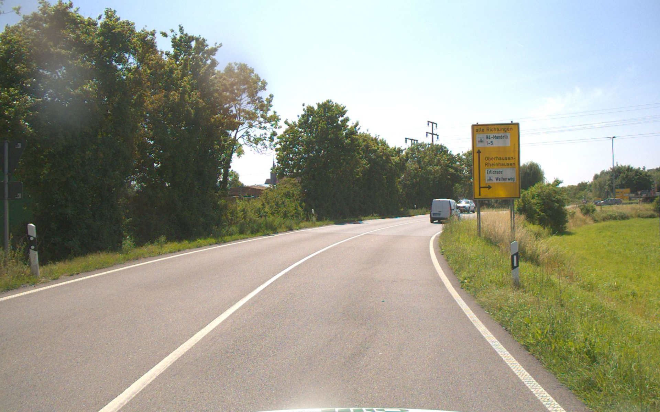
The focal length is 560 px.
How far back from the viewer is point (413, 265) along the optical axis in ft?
45.9

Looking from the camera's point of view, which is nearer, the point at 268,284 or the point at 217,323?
the point at 217,323

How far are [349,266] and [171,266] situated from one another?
164 inches

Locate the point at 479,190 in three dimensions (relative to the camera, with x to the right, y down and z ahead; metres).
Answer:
(5.60, -0.46, 21.57)

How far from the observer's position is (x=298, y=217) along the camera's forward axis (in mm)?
30979

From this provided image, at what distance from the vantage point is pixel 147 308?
310 inches

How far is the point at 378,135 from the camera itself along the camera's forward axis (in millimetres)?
54589

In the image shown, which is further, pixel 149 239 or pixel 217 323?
pixel 149 239

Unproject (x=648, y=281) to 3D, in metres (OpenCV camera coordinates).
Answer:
(10.05, 2.40, 17.84)

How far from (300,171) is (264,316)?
36.1m

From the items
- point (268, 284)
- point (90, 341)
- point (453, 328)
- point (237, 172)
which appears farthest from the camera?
point (237, 172)

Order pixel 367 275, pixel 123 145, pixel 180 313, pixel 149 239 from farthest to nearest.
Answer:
pixel 149 239, pixel 123 145, pixel 367 275, pixel 180 313

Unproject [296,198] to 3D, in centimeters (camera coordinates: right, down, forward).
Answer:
(-262, -29, 3772)

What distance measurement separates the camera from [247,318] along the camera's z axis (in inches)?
291

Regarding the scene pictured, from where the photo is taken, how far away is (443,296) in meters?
9.49

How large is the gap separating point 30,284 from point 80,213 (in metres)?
6.05

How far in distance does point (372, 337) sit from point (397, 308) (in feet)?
6.47

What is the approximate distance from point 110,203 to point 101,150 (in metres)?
1.84

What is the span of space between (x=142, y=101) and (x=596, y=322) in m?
15.5

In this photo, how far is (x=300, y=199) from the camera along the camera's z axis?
38105 mm

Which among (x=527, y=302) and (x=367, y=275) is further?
(x=367, y=275)

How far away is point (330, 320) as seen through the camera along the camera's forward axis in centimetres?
736

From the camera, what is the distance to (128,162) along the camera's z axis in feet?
57.4
